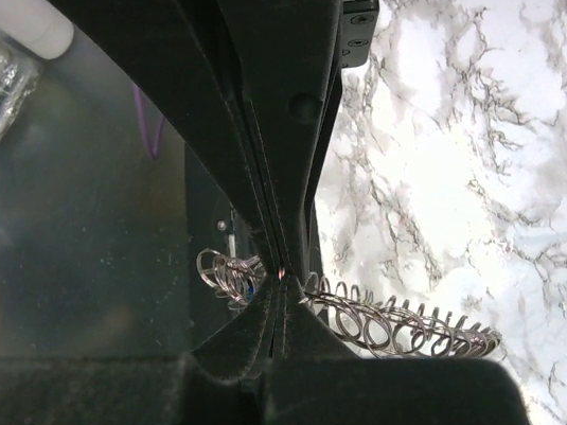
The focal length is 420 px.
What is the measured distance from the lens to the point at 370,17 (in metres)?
0.116

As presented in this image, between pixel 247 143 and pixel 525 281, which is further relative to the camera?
pixel 525 281

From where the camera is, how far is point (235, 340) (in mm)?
87

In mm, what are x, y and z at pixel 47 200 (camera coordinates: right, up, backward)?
(-345, 17, -617)

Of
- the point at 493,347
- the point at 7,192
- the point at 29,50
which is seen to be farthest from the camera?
the point at 29,50

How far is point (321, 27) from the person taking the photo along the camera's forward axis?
0.077m

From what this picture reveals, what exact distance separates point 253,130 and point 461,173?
367 millimetres

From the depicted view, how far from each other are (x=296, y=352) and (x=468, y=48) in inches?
18.62

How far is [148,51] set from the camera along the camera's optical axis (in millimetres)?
83

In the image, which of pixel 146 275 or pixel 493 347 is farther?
pixel 146 275

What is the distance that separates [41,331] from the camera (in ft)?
1.817

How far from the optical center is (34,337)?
556mm

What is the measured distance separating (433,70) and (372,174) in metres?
0.136

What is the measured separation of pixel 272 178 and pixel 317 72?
35 millimetres

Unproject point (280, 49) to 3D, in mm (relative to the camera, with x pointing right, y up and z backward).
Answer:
(-1, 32, -82)

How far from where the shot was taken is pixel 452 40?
46.4 centimetres

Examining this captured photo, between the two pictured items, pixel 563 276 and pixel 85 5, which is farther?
pixel 563 276

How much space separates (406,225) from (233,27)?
376 mm

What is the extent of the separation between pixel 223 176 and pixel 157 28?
46mm

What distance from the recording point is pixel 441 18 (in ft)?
1.561

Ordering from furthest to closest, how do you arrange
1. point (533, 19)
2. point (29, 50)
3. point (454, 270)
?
1. point (29, 50)
2. point (533, 19)
3. point (454, 270)

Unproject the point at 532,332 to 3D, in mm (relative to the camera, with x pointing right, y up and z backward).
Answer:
(223, -107, -357)

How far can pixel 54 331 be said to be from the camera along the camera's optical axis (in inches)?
21.51
